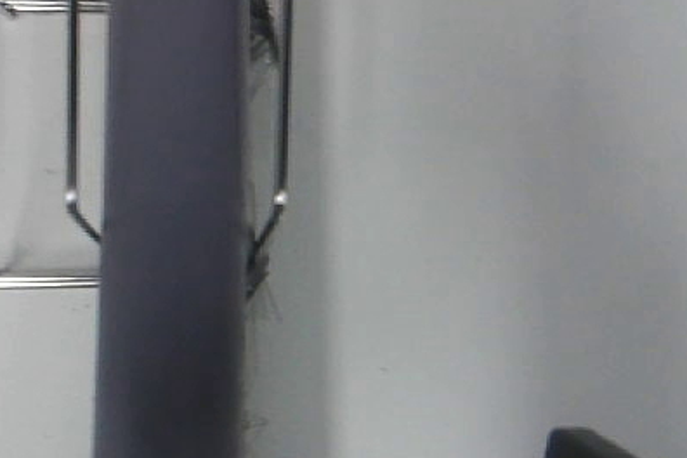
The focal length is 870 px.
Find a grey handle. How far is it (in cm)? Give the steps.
Location: (170, 316)
Edges: (100, 295), (244, 298)
Apparent span = sqrt((244 - 100)**2 + (298 - 295)**2) = 144 px
Real span ~ 2.7 cm
Depth = focal length * real span / apparent span = 870 * 2.7 / 144 = 16.3 cm
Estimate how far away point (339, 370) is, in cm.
25.9
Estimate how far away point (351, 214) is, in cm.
26.1
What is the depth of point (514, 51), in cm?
26.5
